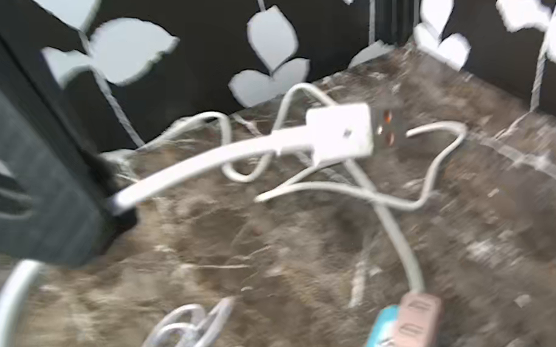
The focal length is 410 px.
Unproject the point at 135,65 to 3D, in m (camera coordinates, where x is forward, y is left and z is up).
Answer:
(0.617, 0.182, 0.136)

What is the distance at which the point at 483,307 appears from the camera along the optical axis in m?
0.342

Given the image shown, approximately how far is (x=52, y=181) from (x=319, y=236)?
35.9 cm

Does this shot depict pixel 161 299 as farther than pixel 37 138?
Yes

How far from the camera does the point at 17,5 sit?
114 mm

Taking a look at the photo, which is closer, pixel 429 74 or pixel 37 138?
pixel 37 138

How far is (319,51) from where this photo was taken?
726 mm

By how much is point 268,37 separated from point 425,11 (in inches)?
11.31

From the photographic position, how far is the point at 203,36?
63.5cm

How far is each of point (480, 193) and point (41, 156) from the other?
44.6 cm

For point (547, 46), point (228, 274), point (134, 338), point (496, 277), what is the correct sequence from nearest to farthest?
point (496, 277)
point (134, 338)
point (228, 274)
point (547, 46)

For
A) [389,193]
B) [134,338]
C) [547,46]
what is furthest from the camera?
[547,46]

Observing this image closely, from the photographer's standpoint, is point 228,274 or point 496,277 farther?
point 228,274

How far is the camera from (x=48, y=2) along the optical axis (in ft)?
1.796

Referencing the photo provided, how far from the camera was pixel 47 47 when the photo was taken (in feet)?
1.868

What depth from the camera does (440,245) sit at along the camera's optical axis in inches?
15.73

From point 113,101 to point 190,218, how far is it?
229 mm

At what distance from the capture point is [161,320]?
405 millimetres

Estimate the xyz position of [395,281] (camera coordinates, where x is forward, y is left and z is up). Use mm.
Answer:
(381, -115, -98)

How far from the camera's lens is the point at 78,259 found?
10.4cm

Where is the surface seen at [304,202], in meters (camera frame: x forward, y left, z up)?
(0.481, -0.035, -0.032)

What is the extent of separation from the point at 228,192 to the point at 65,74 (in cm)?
25.5

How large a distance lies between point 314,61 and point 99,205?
2.185 ft
